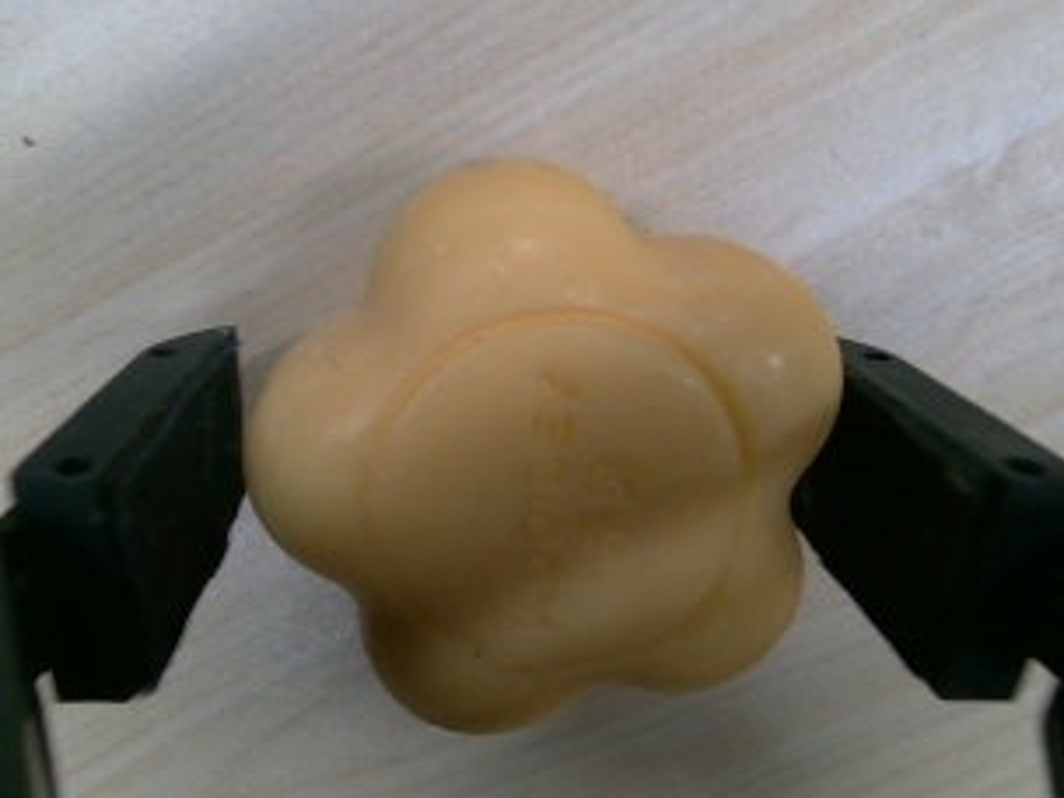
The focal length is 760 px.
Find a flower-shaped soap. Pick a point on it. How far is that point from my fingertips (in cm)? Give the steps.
Where the fingertips would meet: at (531, 421), depth: about 11.2 cm
Flower-shaped soap: at (544, 484), depth: about 7.1 cm
Ahead = object depth - fingertip depth = 7.1 - 11.2 = -4.1 cm
Right of the fingertips: about -0.3 cm
Down from the fingertips: about 0.4 cm
Straight-line distance = sqrt(ahead^2 + right^2 + down^2) = sqrt((-4.1)^2 + (-0.3)^2 + 0.4^2) = 4.1 cm
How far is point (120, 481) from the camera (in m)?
0.066
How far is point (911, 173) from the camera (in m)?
0.104
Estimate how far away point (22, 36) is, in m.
0.099
